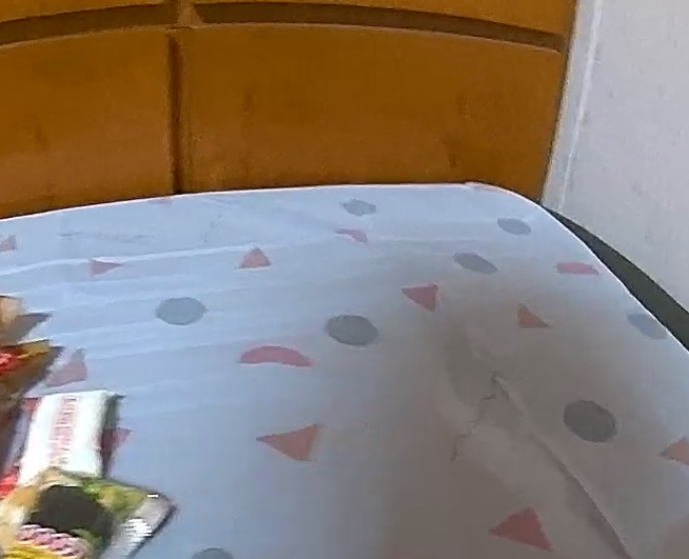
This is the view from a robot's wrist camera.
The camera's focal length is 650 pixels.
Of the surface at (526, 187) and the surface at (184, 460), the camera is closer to the surface at (184, 460).
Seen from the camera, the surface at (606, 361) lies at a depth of 392 millimeters.
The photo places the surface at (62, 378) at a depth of 318 millimeters.
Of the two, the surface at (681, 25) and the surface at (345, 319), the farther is the surface at (681, 25).
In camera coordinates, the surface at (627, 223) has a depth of 601 millimeters.
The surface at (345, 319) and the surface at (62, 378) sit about 169 millimeters from each other.
